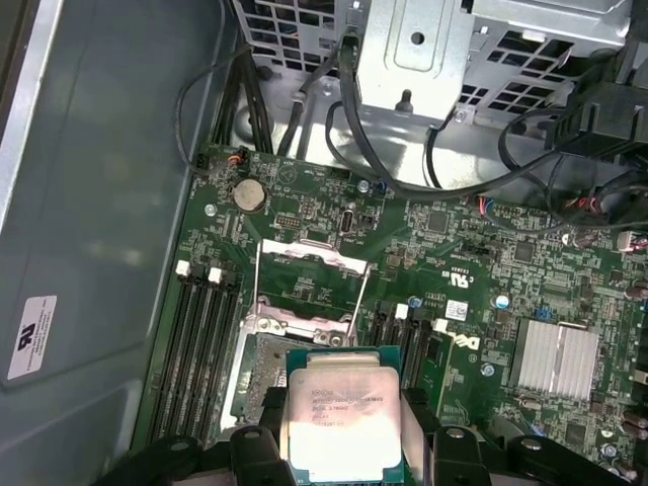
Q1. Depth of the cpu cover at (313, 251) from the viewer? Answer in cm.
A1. 26.0 cm.

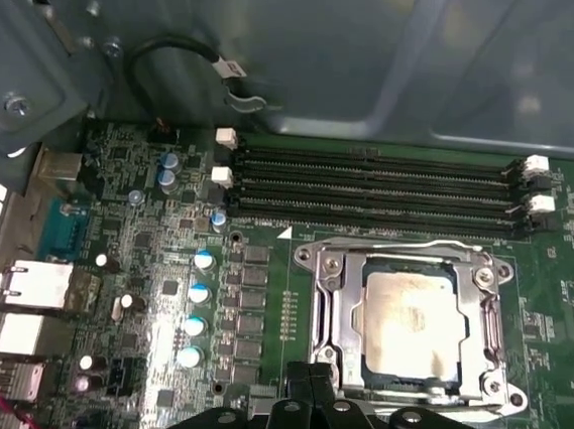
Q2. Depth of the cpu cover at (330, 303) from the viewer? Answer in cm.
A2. 17.3 cm.

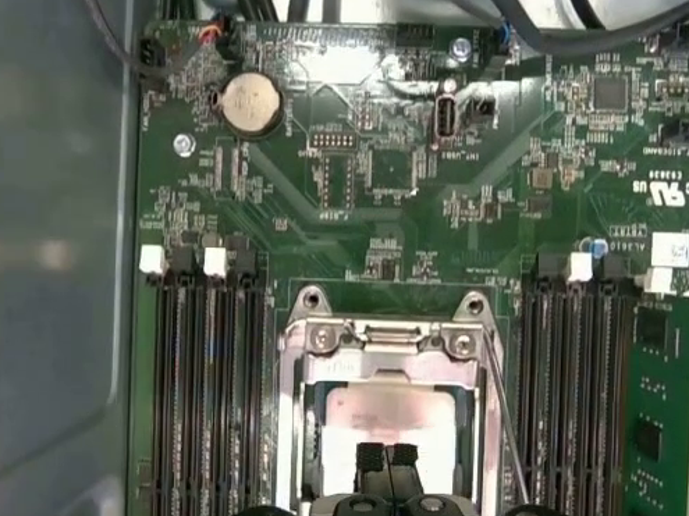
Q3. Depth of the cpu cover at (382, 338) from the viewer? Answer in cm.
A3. 18.4 cm.

